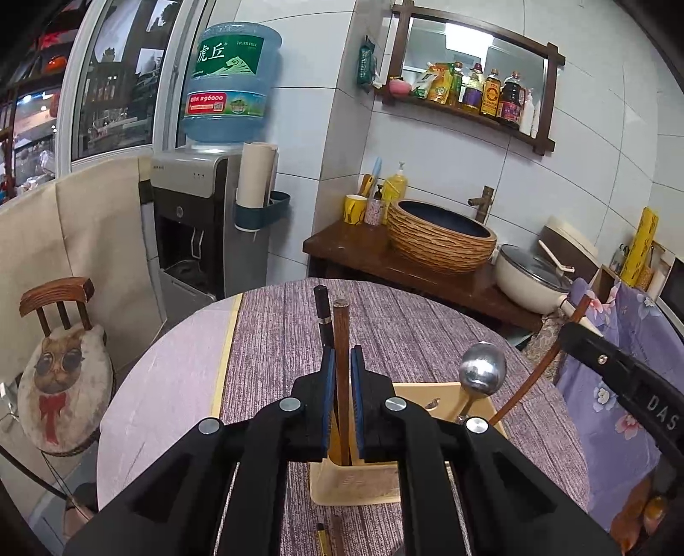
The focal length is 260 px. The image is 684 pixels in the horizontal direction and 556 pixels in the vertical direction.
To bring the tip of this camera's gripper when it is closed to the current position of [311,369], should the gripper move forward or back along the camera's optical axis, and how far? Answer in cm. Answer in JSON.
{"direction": "forward", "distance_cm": 24.4}

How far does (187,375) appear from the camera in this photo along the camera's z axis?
1.018ft

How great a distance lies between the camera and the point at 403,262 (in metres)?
0.77

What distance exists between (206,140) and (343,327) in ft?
2.45

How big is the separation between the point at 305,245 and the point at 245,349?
0.47 metres

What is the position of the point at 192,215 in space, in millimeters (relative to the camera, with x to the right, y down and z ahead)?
(-416, -198, 622)

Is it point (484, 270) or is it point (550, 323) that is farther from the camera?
point (484, 270)

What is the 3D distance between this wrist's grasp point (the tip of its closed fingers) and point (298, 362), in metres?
0.27

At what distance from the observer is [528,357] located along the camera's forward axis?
2.177ft

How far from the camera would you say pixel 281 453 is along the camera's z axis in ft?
0.19

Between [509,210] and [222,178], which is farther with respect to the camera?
[509,210]

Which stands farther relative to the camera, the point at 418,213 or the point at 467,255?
the point at 418,213

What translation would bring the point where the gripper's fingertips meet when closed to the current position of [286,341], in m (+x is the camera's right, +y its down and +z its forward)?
(-0.091, 0.053, 0.280)

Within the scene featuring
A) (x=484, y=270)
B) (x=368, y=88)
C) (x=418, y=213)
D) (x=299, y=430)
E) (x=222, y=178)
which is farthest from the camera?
(x=418, y=213)

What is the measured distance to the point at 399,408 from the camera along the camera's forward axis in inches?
2.91

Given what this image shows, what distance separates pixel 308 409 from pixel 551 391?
0.57 m

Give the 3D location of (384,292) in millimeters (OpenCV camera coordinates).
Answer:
(97, 13, 603)

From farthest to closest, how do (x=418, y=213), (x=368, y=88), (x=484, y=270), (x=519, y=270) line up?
(x=418, y=213) > (x=484, y=270) > (x=368, y=88) > (x=519, y=270)

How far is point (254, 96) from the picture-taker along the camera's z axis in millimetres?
547

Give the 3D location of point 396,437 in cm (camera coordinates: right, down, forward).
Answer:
(1.5, 4.4, 6.6)

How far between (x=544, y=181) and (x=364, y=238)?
82.7 cm

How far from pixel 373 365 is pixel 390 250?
50.5 centimetres

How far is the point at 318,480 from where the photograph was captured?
18.1 cm

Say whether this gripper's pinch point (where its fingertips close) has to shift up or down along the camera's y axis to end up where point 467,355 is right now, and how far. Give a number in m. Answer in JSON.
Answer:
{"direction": "down", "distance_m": 0.025}

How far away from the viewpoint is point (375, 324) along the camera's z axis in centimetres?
49.4

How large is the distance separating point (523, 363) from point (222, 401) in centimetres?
57.6

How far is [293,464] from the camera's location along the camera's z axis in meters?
0.25
